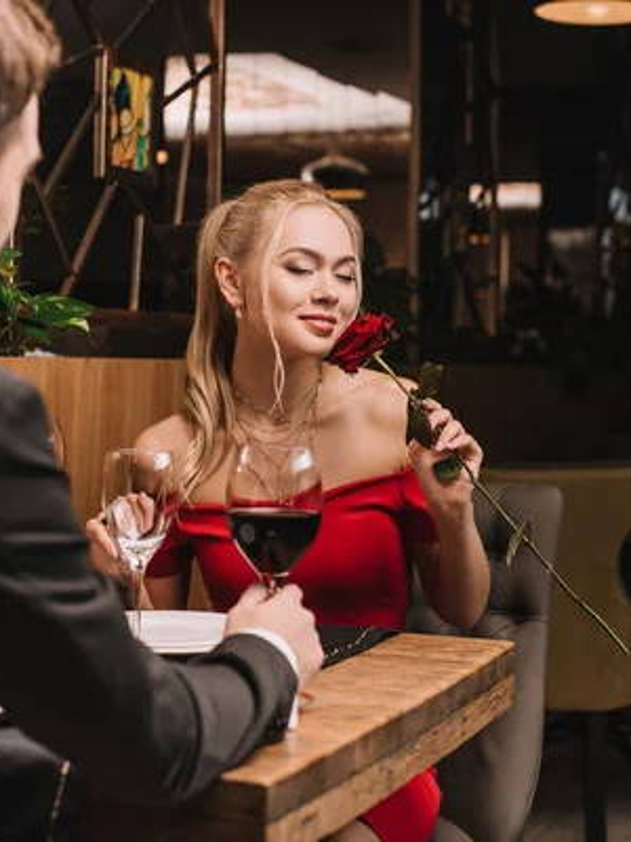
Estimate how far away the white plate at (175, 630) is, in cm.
190.5
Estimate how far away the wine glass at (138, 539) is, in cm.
185.1
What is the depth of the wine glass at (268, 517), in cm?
177.0
